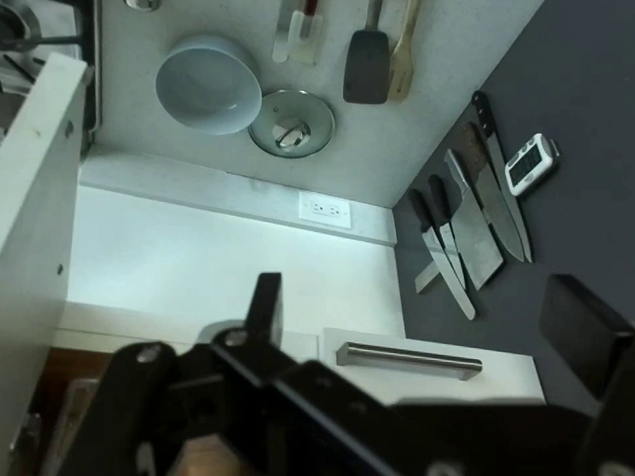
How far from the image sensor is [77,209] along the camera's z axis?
2.948 feet

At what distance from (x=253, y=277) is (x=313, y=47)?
0.437 meters

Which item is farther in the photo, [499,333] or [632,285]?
[499,333]

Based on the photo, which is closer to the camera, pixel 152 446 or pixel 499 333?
pixel 152 446

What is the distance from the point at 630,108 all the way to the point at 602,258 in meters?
0.181

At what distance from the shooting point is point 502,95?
82.4cm

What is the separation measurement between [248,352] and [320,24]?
30.24 inches

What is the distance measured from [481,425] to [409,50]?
818mm

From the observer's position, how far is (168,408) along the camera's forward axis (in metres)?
0.107

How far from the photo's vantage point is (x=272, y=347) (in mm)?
112

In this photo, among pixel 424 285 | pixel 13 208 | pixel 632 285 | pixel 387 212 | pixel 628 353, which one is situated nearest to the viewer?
pixel 628 353

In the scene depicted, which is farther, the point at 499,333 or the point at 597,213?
the point at 499,333

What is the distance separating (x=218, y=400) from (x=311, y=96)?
83.2 centimetres

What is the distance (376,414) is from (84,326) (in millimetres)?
476

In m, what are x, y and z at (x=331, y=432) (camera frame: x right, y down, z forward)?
(0.002, 0.032, 0.080)

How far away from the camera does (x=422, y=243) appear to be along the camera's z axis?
999 mm

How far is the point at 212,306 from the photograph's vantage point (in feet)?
2.915

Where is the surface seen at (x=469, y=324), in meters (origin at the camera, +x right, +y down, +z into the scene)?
(0.250, 0.142, 0.797)

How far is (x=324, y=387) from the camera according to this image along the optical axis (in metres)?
0.091

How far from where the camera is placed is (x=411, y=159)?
104.0cm

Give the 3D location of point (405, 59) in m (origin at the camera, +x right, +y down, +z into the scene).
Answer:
(0.149, -0.305, 0.828)

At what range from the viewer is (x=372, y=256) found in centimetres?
108.7

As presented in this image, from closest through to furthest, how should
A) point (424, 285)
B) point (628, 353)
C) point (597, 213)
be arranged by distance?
point (628, 353) → point (597, 213) → point (424, 285)
